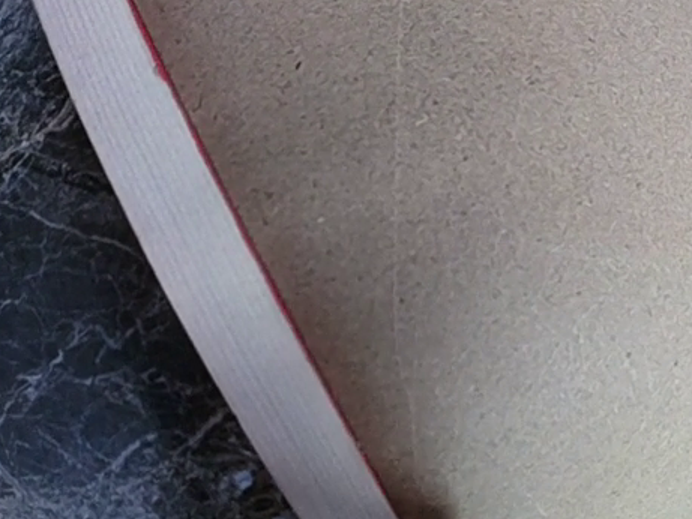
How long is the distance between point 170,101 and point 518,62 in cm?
6.5

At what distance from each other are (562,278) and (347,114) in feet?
0.171

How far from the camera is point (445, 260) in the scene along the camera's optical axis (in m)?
0.095

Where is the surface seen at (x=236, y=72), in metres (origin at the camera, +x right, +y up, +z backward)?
(-0.020, 0.035, -0.090)

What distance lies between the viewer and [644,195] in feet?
0.313

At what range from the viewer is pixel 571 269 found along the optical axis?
0.096m

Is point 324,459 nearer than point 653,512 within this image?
Yes

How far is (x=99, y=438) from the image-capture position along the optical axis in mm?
98

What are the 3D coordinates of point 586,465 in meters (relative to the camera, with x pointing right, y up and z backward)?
(0.055, -0.045, -0.101)

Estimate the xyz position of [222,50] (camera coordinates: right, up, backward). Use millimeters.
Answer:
(-23, 39, -90)

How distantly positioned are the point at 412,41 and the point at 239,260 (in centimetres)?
5.2

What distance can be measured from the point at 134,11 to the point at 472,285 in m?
0.080

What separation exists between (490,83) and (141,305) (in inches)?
3.17

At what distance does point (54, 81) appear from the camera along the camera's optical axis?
0.091m

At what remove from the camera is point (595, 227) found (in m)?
0.096

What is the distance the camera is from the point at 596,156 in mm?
94

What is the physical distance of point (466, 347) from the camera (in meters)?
0.096

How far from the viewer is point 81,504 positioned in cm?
9.8
